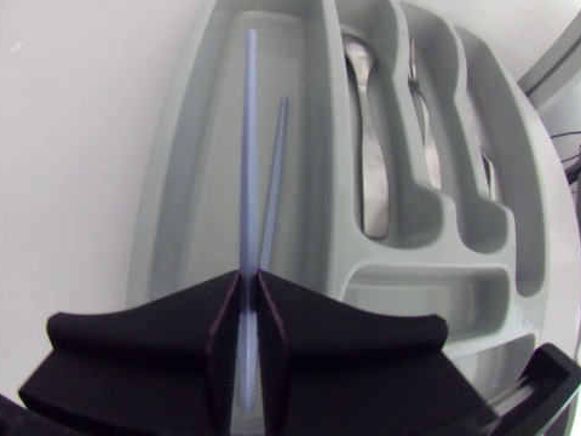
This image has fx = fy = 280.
Could you estimate how far the spot at (x=447, y=80) is from the camera? I need it in cm. Roughly is fine.
The camera is 20 cm from the spot at (x=447, y=80).
Depth comparison between the spot at (x=452, y=173) and the drawer organizer seen at (x=179, y=159): which is farther?
The spot at (x=452, y=173), by depth.
Depth reading at the spot at (x=226, y=156)? I need it in cm. Roughly is fine.
Around 17 cm.
What's the z-distance of the spot at (x=410, y=305) from the camera? I need it in cm. Roughly is fine.
15 cm or so.
camera to the spot at (x=197, y=290) longer than camera to the spot at (x=102, y=178)?
no
Judge whether the spot at (x=309, y=271) lies more than 20 cm away from the camera.
no
